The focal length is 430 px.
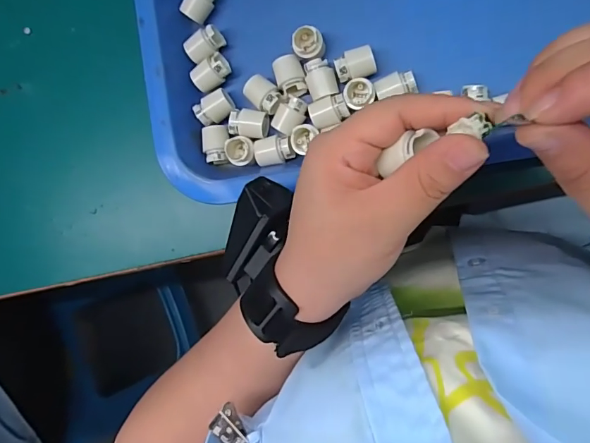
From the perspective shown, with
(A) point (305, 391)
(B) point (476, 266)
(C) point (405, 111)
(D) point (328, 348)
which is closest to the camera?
(C) point (405, 111)

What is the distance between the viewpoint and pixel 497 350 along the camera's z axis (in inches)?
7.62

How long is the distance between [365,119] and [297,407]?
0.14m

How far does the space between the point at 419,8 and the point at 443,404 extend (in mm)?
253

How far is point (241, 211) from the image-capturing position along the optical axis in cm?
25.9

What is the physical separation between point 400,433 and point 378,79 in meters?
0.22

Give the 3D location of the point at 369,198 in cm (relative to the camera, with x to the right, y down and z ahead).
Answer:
(3.2, -1.0, 18.4)

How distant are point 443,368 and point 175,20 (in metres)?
0.29

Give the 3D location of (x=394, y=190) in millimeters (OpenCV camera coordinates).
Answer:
(42, -13, 179)

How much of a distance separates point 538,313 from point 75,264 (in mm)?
598

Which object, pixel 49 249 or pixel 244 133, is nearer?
pixel 244 133

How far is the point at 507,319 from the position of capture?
210mm

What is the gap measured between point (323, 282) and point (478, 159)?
0.289 ft

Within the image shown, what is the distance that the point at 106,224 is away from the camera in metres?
0.65

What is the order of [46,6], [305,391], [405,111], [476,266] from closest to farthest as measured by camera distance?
[405,111], [305,391], [476,266], [46,6]

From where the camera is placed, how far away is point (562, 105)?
5.18 inches

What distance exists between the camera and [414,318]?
0.23m

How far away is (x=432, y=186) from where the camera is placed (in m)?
0.17

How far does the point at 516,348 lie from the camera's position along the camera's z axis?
19.3 cm

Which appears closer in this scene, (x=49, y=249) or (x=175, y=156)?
(x=175, y=156)

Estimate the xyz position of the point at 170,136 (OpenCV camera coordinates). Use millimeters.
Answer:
(-89, -62, 312)

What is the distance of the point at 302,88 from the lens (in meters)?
0.30

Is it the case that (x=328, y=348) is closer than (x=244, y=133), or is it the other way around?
(x=328, y=348)
